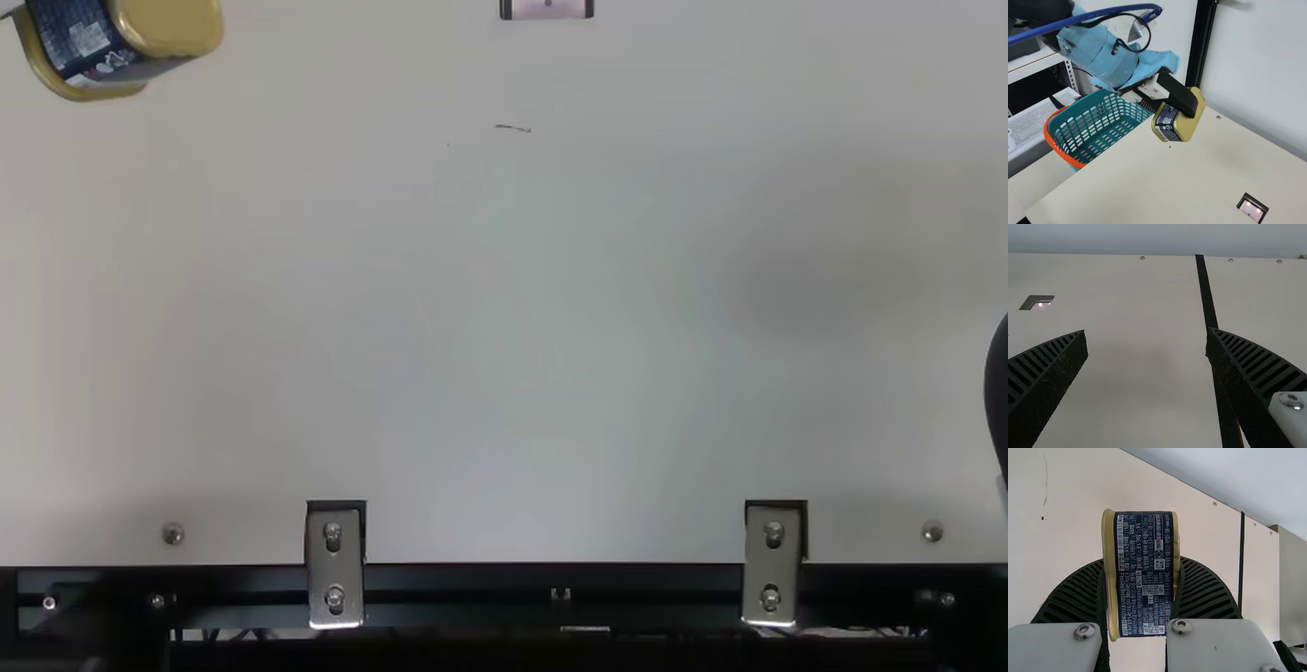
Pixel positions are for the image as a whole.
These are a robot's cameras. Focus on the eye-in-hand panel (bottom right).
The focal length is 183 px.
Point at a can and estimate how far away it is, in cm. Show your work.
Location: (1143, 574)
Edge pixels: (1138, 511), (1147, 636)
Size in pixels = sqrt((1147 - 1138)**2 + (636 - 511)**2) = 125 px
Real size ~ 8.1 cm
Depth = focal length * real size / size in pixels = 183 * 8.1 / 125 = 11.9 cm
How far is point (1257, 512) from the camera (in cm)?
76.3
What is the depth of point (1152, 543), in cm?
11.3
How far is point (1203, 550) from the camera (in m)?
0.596
